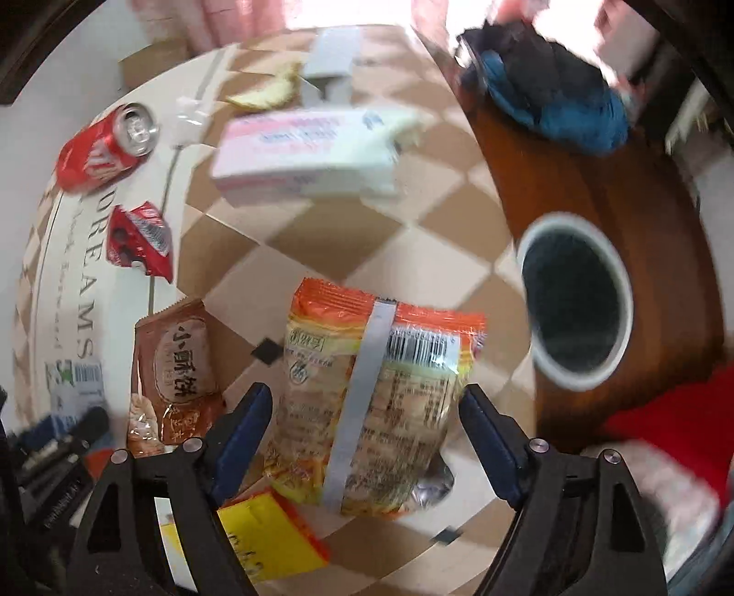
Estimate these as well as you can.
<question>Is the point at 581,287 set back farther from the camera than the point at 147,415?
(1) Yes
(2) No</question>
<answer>1</answer>
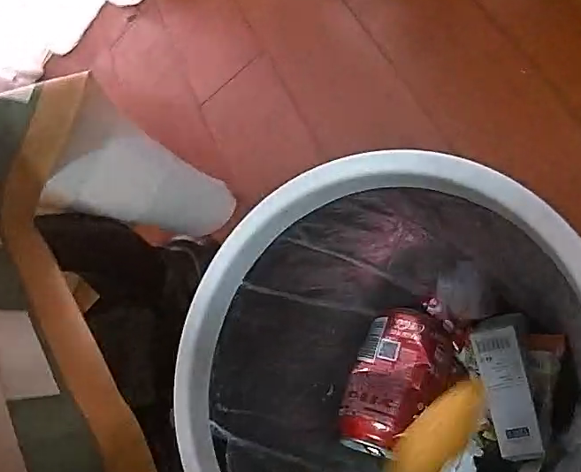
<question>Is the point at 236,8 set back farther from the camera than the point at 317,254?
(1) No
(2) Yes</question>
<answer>2</answer>
